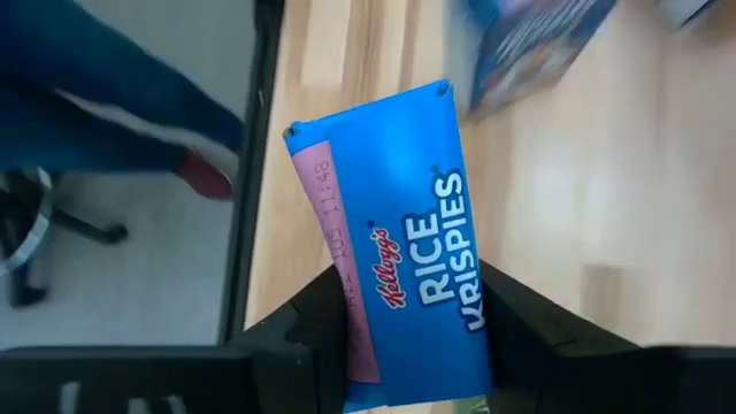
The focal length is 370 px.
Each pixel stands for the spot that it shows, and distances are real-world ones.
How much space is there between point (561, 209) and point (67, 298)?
5.122 feet

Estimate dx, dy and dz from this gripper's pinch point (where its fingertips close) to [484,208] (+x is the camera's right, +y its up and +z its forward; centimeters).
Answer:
(6.8, 1.8, 14.4)

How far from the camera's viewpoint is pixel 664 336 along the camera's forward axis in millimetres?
226

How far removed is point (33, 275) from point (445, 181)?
170.1cm

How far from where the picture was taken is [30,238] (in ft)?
4.023

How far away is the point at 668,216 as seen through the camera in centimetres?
23.2

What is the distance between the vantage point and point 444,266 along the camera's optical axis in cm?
8.2

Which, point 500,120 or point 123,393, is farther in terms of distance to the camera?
point 500,120

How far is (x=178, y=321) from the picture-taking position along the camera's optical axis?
3.846 feet

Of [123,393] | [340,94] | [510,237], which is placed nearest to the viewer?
[123,393]

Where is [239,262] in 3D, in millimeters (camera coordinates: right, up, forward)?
(-99, -41, 283)

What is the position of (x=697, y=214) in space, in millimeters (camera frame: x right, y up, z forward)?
(203, -4, 229)

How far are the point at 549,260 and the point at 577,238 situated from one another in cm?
2.3

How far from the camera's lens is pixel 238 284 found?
282 mm

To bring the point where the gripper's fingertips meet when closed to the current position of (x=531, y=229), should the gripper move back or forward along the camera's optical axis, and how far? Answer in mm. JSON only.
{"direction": "forward", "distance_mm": 137}

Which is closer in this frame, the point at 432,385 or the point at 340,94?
the point at 432,385

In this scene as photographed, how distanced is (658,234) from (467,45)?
0.173 meters

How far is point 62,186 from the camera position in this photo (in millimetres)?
1299

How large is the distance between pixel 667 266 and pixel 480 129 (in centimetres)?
14.5

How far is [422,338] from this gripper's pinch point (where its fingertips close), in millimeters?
28

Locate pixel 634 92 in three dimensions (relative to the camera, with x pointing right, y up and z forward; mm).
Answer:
(174, 77, 243)

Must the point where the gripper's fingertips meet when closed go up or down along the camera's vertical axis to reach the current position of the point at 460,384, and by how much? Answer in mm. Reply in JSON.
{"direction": "down", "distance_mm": 21}

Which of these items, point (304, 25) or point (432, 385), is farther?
point (304, 25)

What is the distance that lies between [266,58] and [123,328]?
127.3 centimetres

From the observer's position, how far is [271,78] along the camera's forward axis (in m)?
0.292

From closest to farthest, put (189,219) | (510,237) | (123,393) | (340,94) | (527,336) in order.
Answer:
(123,393), (527,336), (510,237), (340,94), (189,219)

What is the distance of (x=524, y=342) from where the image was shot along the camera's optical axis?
6.6 centimetres
